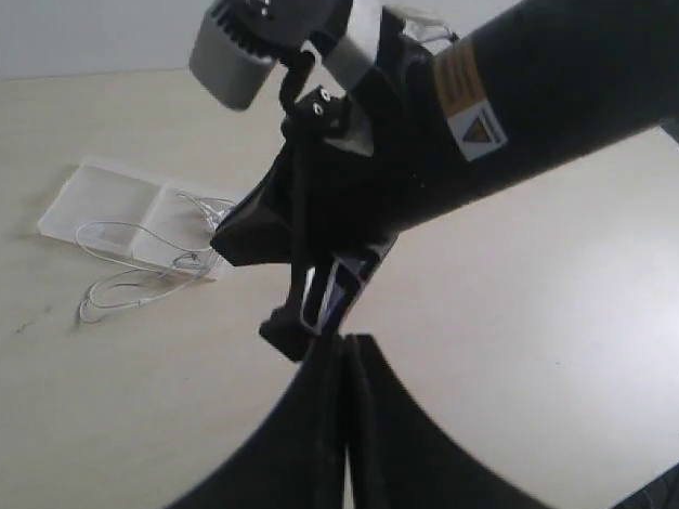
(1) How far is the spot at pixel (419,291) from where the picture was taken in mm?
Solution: 607
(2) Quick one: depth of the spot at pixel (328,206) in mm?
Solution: 247
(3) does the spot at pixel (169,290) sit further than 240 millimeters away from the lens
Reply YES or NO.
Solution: YES
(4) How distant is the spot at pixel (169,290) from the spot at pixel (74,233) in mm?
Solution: 118
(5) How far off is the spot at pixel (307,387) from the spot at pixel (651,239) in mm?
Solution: 794
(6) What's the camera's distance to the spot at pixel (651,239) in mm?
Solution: 752
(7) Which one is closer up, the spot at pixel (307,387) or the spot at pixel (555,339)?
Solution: spot at pixel (307,387)
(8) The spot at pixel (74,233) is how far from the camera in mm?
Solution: 549
